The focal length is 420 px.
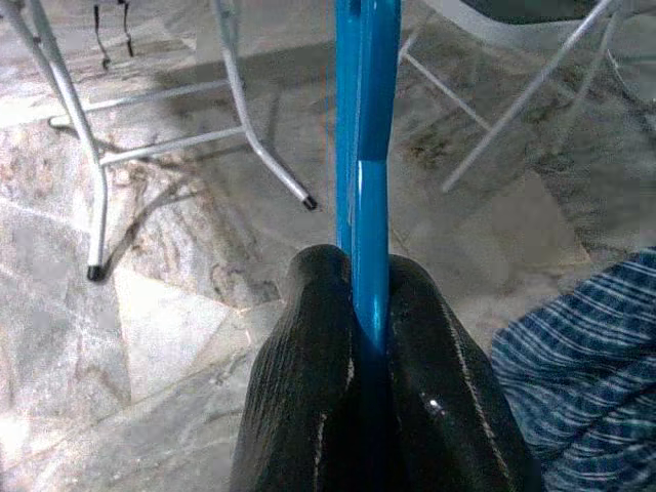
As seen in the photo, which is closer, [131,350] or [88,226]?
[131,350]

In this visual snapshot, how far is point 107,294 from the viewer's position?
0.84 meters

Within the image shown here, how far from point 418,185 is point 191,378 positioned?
0.70 metres

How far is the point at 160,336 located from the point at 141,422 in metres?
0.16

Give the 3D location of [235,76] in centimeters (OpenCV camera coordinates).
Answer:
(-20.8, -36.9, 90.1)

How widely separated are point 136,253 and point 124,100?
39.0 cm

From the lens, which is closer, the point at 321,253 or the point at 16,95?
the point at 321,253

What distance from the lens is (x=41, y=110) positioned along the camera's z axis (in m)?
1.19

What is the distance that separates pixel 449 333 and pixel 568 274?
3.332 feet

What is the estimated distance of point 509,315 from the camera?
0.87 metres

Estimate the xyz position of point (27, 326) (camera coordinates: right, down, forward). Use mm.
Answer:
(-579, 153, 790)

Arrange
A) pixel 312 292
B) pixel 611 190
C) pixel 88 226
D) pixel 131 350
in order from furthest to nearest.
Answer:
1. pixel 611 190
2. pixel 88 226
3. pixel 131 350
4. pixel 312 292

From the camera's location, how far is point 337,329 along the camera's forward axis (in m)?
0.07

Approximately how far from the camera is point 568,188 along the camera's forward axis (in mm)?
1115

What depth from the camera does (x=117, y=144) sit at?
3.664 ft

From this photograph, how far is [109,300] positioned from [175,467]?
0.36 meters

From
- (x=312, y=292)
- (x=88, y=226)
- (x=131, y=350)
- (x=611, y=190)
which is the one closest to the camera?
(x=312, y=292)

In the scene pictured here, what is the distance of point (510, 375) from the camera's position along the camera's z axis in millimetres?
446

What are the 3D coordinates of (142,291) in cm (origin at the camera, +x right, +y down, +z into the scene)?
(-38.4, 9.3, 84.8)

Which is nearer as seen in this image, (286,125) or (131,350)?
(131,350)

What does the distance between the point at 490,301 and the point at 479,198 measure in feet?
1.00

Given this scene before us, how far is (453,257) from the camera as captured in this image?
0.94 metres

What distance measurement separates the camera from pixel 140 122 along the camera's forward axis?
46.39 inches
